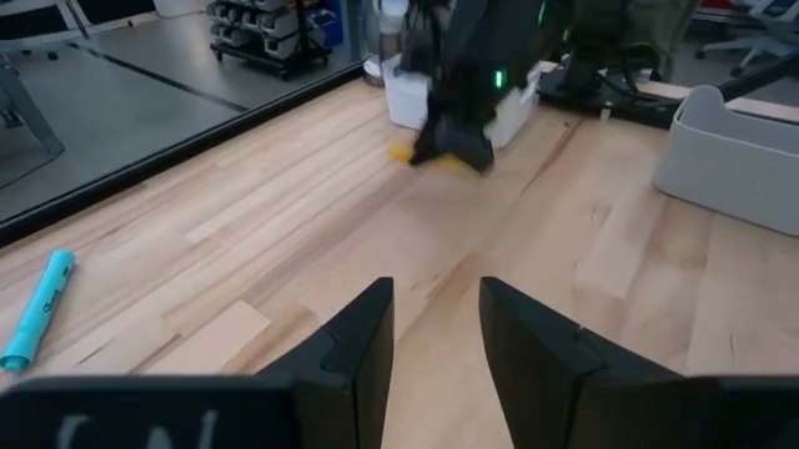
In the wrist camera's image, what's the vertical gap between the marker at (20, 349) and the gripper's pointing direction? Answer in centimetres.
13.0 cm down

The marker at (20, 349) left of the gripper?
Yes

